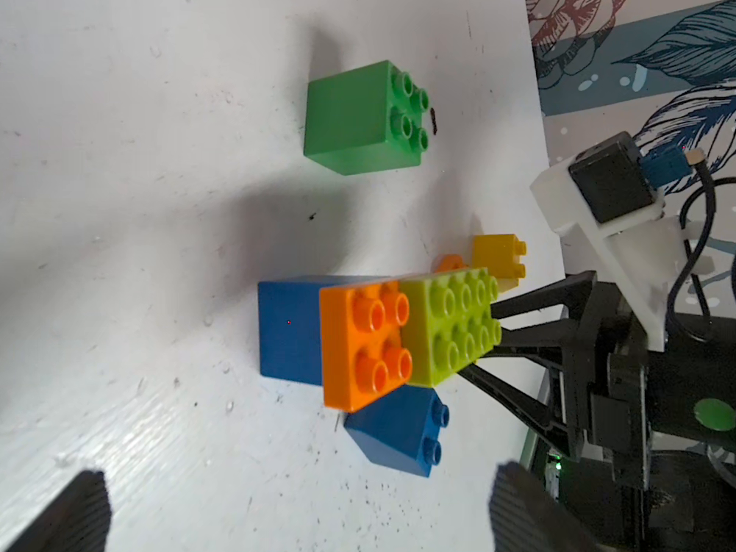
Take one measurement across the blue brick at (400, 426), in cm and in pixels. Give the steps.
Actual size ≈ 4.2 cm
Endpoints: (346, 416), (439, 434)
Size in the image = √((439 - 346)² + (434 - 416)²) = 95 px
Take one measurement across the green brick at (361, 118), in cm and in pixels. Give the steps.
Actual size ≈ 5.0 cm
Endpoints: (306, 126), (427, 109)
Size in the image = √((427 - 306)² + (126 - 109)²) = 122 px
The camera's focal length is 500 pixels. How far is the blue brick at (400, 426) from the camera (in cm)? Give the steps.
Depth = focal length × actual size / size in the image = 500 × 4.2 / 95 = 22.1 cm
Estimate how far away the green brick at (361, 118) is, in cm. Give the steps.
Depth = focal length × actual size / size in the image = 500 × 5.0 / 122 = 20.5 cm
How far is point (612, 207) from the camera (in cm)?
22.3
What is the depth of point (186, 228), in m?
0.155
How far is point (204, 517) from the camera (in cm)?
15.4
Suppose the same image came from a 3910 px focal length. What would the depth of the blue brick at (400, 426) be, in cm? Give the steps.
Depth = focal length × actual size / size in the image = 3910 × 4.2 / 95 = 172.9 cm
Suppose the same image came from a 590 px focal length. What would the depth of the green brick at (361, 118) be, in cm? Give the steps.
Depth = focal length × actual size / size in the image = 590 × 5.0 / 122 = 24.2 cm
